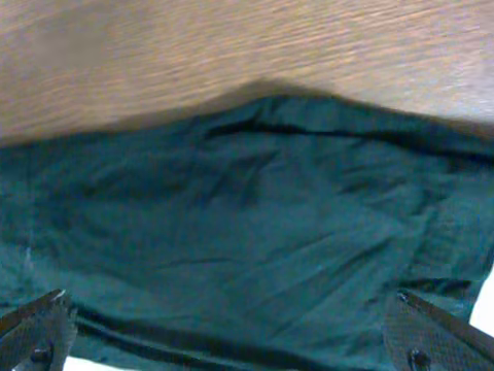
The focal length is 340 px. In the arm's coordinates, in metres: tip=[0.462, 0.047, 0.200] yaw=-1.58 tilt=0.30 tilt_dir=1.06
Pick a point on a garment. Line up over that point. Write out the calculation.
Garment: pixel (231, 228)
Spot straight below the gripper: (295, 159)
Error right in the picture ≈ -0.057 m
Error up in the picture ≈ -0.070 m
Picture right, in the arm's axes = (cos(yaw), sin(yaw)) = (cos(-1.58), sin(-1.58)) = (-0.009, -1.000)
Picture up, in the arm's axes = (-sin(yaw), cos(yaw)) = (1.000, -0.009)
Move = error right · picture right + error up · picture up = -0.057 · (-0.009, -1.000) + (-0.070) · (1.000, -0.009) = (-0.069, 0.058) m
Goal = tip + move = (0.462, 0.047) + (-0.069, 0.058) = (0.393, 0.105) m
Distance to move = √((-0.069)² + 0.058²) = 0.090 m
Lined up to begin with (within 0.02 m)? 0.090 ≥ 0.02, so no
